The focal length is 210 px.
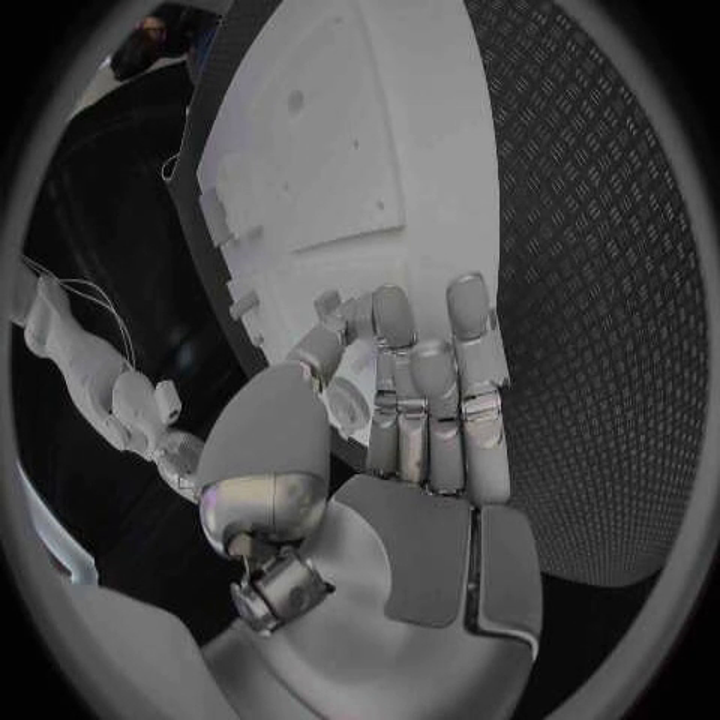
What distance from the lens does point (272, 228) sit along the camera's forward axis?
0.549ft

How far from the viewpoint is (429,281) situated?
0.377ft

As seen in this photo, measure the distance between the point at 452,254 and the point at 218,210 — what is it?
263 millimetres

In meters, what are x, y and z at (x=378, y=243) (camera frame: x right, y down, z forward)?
(0.009, -0.059, 0.122)

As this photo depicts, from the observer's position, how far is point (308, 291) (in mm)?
180

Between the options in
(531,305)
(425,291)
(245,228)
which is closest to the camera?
(531,305)

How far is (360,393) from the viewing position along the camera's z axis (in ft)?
0.723

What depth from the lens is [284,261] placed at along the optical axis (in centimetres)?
18.4

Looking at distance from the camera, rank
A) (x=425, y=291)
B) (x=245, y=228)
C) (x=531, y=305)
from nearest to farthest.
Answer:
(x=531, y=305) < (x=425, y=291) < (x=245, y=228)

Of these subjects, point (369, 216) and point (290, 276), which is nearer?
point (369, 216)

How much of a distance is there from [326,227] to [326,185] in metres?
0.023

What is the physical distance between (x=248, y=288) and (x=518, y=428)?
323 millimetres

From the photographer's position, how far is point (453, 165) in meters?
0.077

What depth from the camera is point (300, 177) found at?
0.118 m

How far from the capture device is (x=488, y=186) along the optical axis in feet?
0.240

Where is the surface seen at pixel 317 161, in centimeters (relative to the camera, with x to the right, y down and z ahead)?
(-3.0, -10.1, 10.5)

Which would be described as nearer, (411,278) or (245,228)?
(411,278)

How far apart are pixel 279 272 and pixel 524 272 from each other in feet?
0.685

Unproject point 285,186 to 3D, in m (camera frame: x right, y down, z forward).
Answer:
(-0.060, -0.106, 0.129)

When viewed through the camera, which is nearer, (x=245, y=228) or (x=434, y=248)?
(x=434, y=248)

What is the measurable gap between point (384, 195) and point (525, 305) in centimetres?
9.0

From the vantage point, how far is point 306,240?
14.5cm

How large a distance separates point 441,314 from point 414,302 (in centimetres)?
1.8
